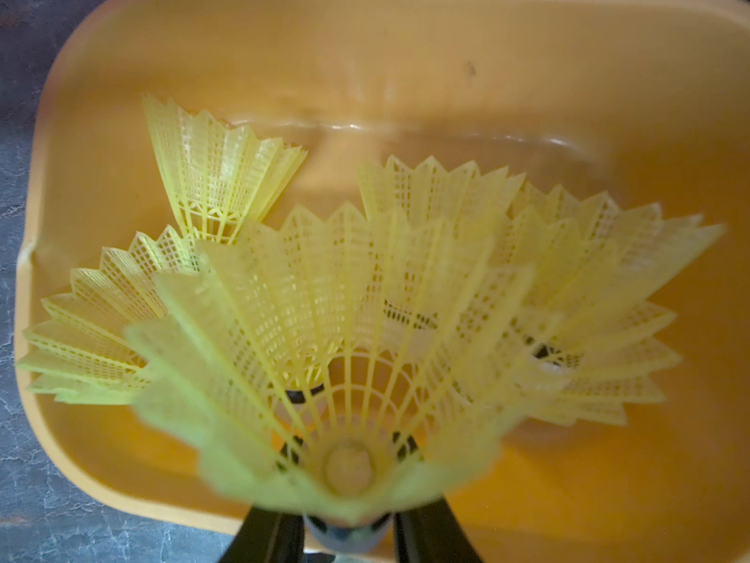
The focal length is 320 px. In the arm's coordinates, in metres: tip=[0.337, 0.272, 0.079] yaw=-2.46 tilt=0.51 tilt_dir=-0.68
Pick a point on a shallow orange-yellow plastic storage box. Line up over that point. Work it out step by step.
Shallow orange-yellow plastic storage box: pixel (639, 98)
Going straight down, the gripper lands at: (363, 388)
Gap right in the picture ≈ 0.103 m
Gap up in the picture ≈ 0.113 m
Picture right, in the arm's axes = (cos(yaw), sin(yaw)) = (cos(-2.46), sin(-2.46)) = (-0.777, -0.630)
Picture up, in the arm's axes = (-sin(yaw), cos(yaw)) = (0.630, -0.777)
Move = gap right * picture right + gap up * picture up = 0.103 * (-0.777, -0.630) + 0.113 * (0.630, -0.777) = (-0.009, -0.153) m
New position = tip + move = (0.337, 0.272) + (-0.009, -0.153) = (0.328, 0.119) m
Length of the move = sqrt((-0.009)^2 + (-0.153)^2) = 0.153 m
Lined up to begin with (within 0.02 m)? 0.153 >= 0.02, so no
